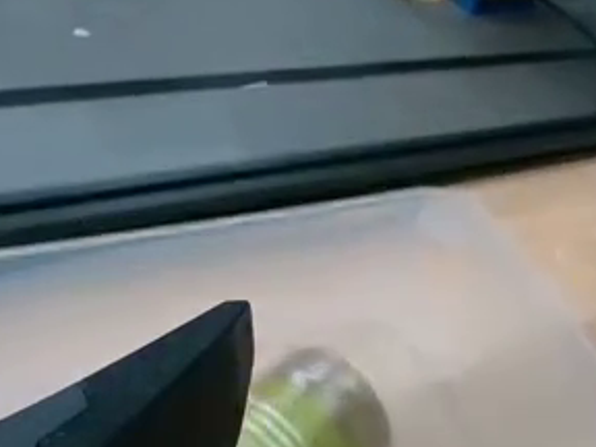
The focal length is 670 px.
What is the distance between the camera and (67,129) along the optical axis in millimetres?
1699

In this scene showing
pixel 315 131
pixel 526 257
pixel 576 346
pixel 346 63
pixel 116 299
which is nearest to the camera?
pixel 116 299

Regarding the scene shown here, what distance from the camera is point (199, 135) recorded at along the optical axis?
179.5cm

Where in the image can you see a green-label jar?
[294,437]

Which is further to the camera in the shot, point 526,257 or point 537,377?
point 526,257

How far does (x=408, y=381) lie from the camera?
0.260 m

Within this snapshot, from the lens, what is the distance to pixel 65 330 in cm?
24.6

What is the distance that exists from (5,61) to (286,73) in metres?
0.780

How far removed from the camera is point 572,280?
0.323 metres

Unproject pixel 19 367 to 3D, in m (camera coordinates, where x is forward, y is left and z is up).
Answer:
(0.232, 0.091, -0.047)

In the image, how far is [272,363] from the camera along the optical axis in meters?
0.253

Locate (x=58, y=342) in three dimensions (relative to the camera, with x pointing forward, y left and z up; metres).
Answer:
(0.242, 0.082, -0.041)

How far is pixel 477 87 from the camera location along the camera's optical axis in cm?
232.0

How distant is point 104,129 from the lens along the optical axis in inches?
68.19

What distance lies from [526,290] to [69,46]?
6.213 ft

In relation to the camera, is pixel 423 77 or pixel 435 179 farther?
pixel 423 77

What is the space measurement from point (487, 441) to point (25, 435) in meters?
0.214

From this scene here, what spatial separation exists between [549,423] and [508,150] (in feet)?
0.537

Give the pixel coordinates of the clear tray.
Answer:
[534, 352]
